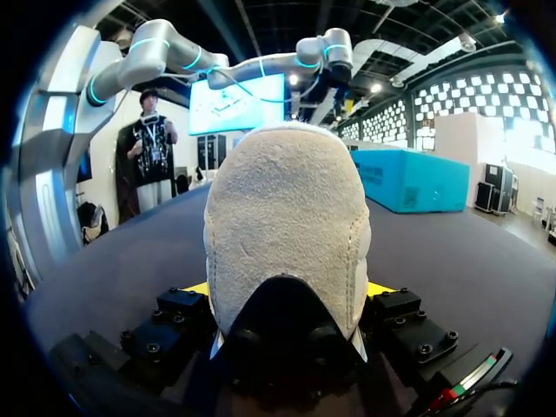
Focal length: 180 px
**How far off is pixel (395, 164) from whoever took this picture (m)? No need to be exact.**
0.35 meters

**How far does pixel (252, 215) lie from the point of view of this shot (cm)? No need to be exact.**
7 centimeters

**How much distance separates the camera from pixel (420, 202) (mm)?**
352 millimeters

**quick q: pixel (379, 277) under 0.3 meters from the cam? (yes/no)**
yes

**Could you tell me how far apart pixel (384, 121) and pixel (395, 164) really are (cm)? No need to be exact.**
683 centimeters

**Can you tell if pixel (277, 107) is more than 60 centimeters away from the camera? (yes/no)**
yes

